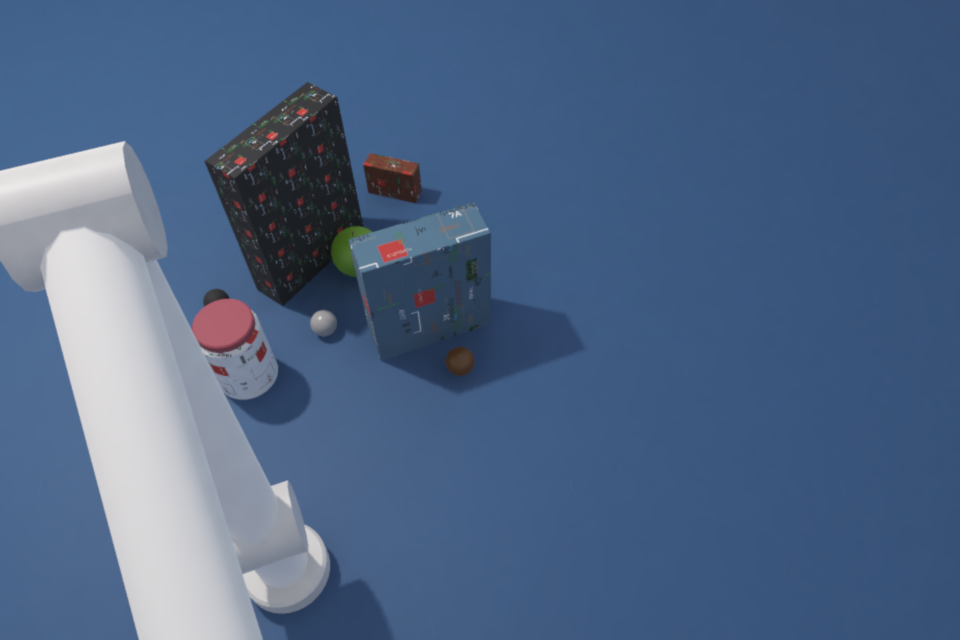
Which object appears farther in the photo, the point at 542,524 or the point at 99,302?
the point at 542,524

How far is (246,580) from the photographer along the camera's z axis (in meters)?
0.946

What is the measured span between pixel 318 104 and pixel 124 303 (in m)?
0.660

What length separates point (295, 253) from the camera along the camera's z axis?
1183 mm

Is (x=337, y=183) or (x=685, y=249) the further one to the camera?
(x=685, y=249)

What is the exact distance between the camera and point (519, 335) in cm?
118.8

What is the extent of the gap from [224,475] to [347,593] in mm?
322

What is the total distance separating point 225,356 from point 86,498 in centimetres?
27.3

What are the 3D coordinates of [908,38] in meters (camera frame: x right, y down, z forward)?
(0.883, -0.580, 1.597)

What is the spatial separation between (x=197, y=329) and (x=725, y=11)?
4.226 ft

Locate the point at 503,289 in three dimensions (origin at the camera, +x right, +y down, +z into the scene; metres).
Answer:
(0.038, -0.049, 1.239)

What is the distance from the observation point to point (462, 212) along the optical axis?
1.048m

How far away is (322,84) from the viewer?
153.7cm

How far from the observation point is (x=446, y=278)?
1.067 m

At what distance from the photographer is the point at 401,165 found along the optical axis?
1306 mm

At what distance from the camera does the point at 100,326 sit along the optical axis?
47.1 centimetres

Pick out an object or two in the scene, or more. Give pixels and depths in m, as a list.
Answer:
- box [288,190]: 1.096 m

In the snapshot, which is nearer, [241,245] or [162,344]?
[162,344]
